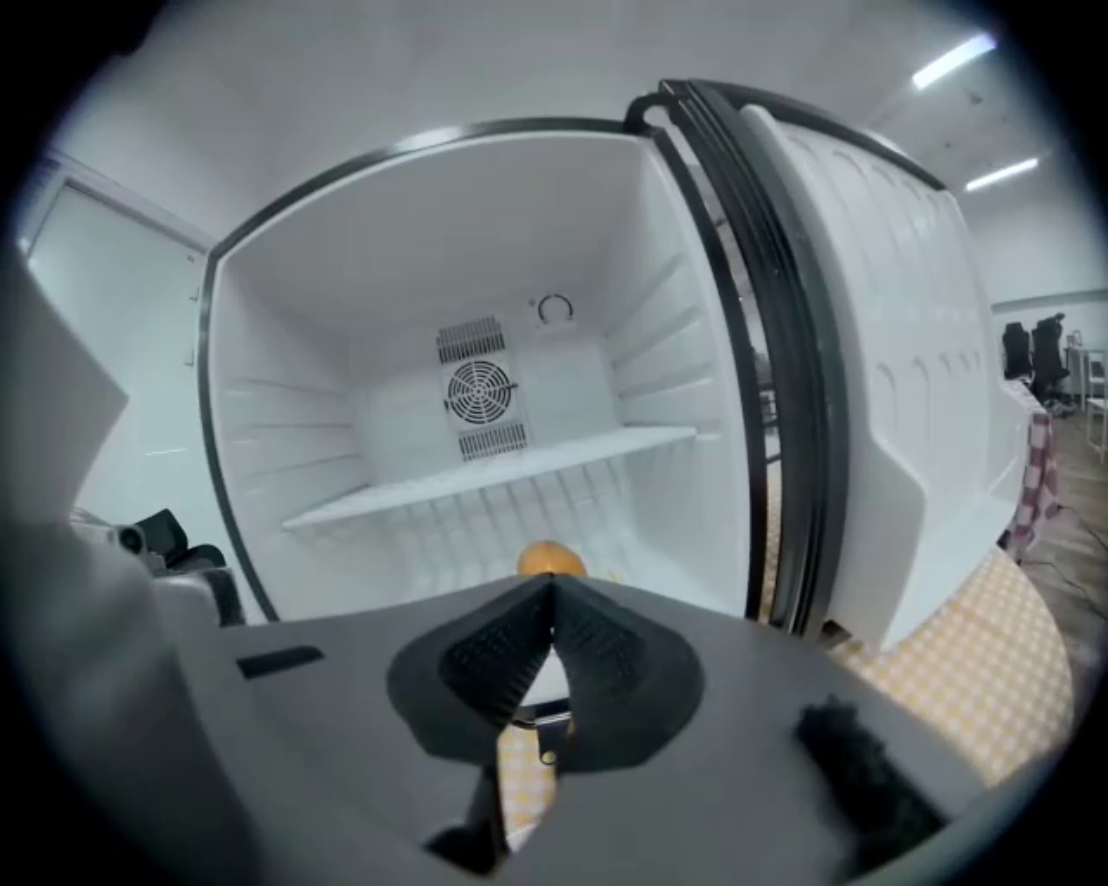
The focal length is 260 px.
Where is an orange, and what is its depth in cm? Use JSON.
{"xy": [549, 559], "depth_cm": 23.2}
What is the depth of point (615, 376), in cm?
32.2
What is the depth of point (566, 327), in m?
0.331
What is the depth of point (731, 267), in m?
0.125
